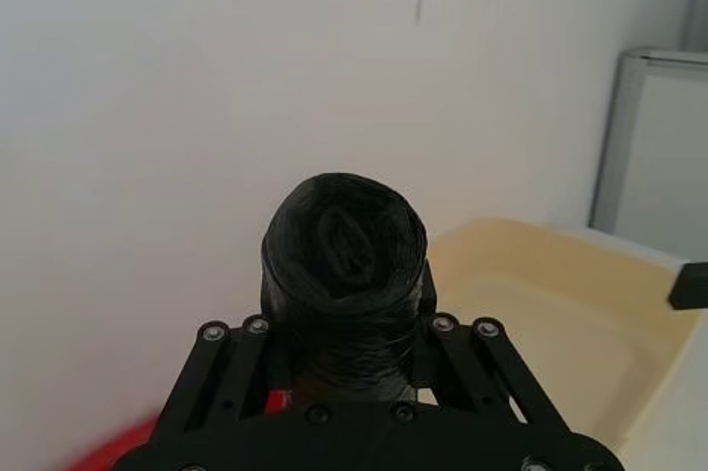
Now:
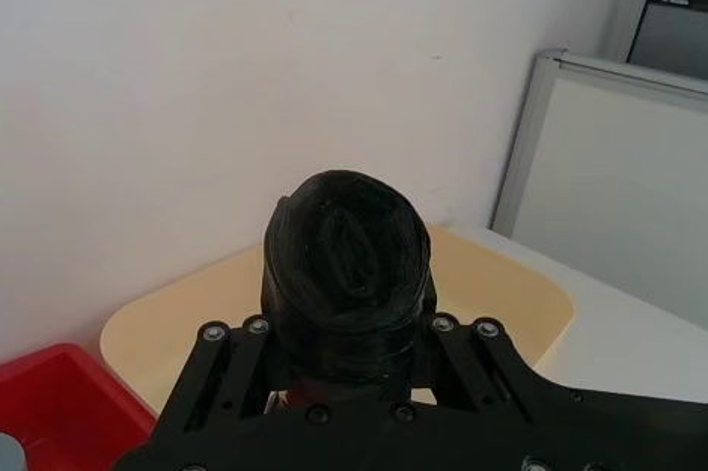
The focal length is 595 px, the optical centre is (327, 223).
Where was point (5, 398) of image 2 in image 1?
hidden
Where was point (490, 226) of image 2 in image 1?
[590, 224]
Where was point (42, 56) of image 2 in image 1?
[224, 119]
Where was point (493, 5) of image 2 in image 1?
[580, 14]
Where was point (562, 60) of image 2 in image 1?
[650, 57]
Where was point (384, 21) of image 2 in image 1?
[487, 46]
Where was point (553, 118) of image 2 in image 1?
[646, 113]
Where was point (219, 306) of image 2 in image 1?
hidden
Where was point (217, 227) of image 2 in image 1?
hidden
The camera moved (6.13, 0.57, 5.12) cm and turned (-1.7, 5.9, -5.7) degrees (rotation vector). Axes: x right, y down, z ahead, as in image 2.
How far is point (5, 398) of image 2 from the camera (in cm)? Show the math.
Match in image 1: hidden, so can't triangulate
Depth by eye ≈ 38.5 cm
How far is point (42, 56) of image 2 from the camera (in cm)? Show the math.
Match in image 1: (224, 119)
Lens distortion: small
With the camera's turn undone = (224, 119) rotated by (1.7, -5.9, 5.7) degrees = (171, 85)
Parallax in x = 171 - 42 = 129 px
Pixels from centre = 171 - 327 = -156 px
Depth = (focal length × move right - pixels from centre × move ahead) / parallax = (595 × 6.13 - (-156) × 5.12) / 129 = (3647.35 - (-798.72)) / 129 = 4446.07 / 129 = 34.5 cm
